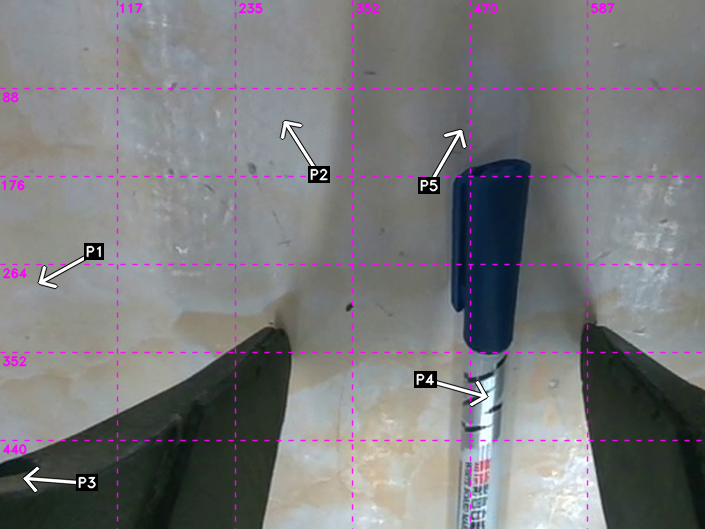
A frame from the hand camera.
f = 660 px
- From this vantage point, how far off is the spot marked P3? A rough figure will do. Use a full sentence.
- The distance from the camera to the spot marked P3 is 7 centimetres.
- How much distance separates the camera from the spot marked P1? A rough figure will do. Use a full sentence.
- The spot marked P1 has a depth from the camera of 16 centimetres.
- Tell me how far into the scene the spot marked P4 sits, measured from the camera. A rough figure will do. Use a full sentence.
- Looking through the camera, the spot marked P4 is about 14 centimetres away.
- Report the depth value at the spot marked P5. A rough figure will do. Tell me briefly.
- The spot marked P5 sits 13 centimetres from the camera.
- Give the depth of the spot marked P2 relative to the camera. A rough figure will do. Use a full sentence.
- The distance between the camera and the spot marked P2 comes out to 13 centimetres.
